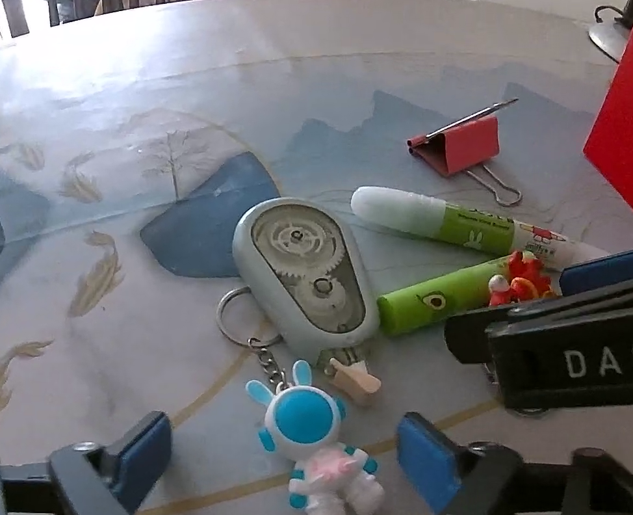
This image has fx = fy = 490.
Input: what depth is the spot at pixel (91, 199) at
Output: That's 231mm.
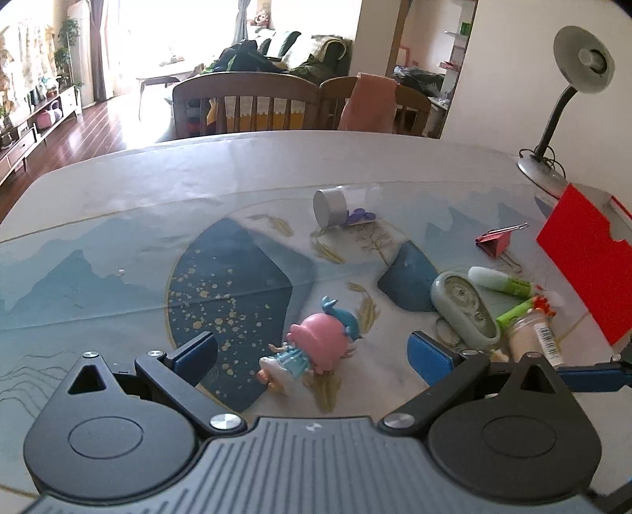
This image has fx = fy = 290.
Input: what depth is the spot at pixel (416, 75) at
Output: That's 2722mm.
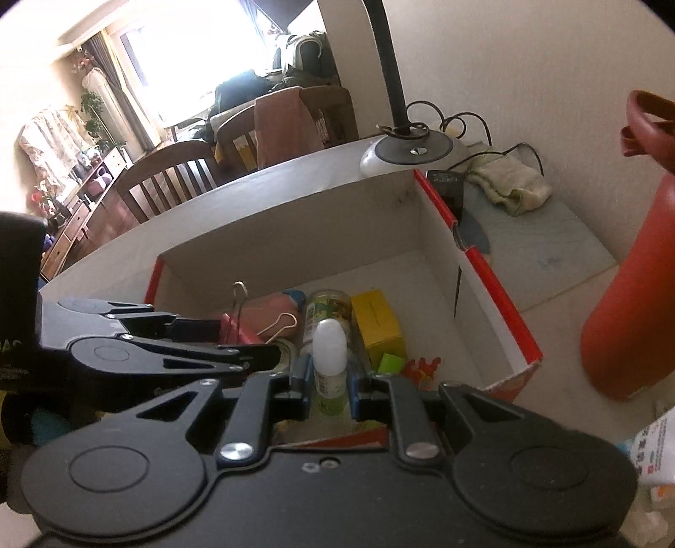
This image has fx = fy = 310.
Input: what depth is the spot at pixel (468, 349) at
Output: That's 258mm.
